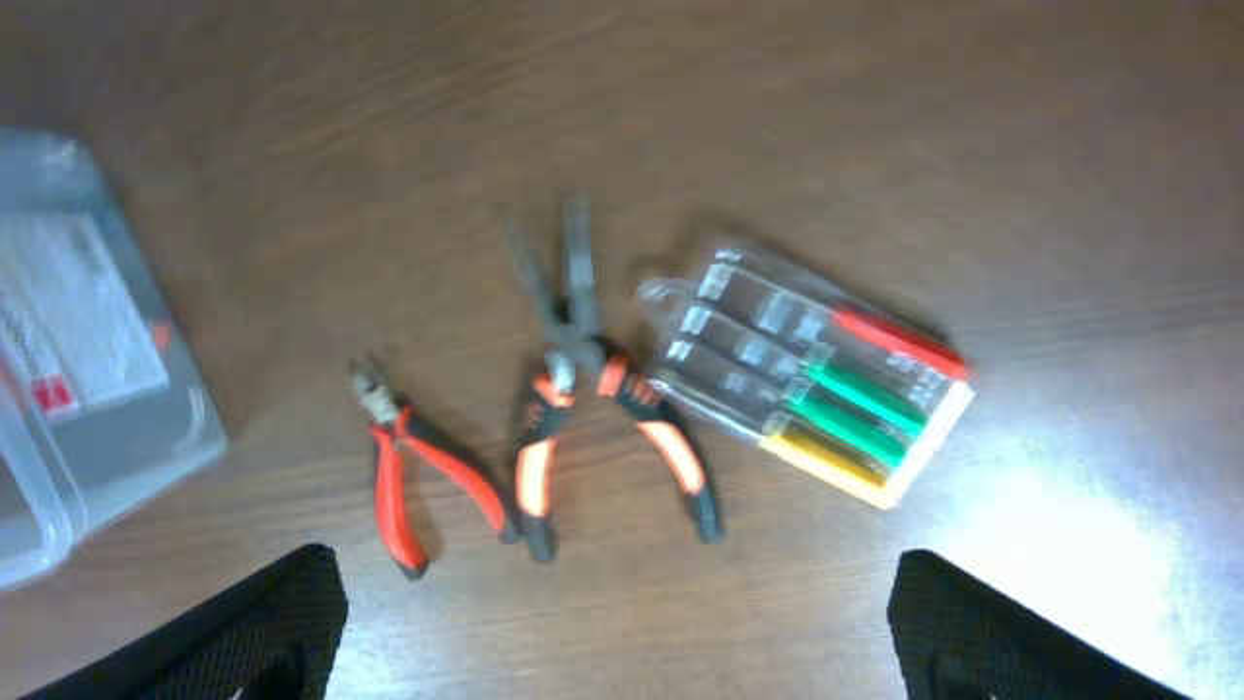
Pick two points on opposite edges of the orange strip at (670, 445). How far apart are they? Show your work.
True size ≈ 3.6 cm
Endpoints: (654, 421), (700, 488)
Size in the image = √((700 - 654)² + (488 - 421)²) = 81 px
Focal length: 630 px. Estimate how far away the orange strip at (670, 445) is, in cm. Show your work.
Depth = focal length · true size / size in the image = 630 · 3.6 / 81 = 28.0 cm
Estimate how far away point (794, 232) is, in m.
0.258
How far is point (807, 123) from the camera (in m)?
0.249
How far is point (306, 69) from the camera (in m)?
0.276
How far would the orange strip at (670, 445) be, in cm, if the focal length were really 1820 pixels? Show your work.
Depth = focal length · true size / size in the image = 1820 · 3.6 / 81 = 80.9 cm
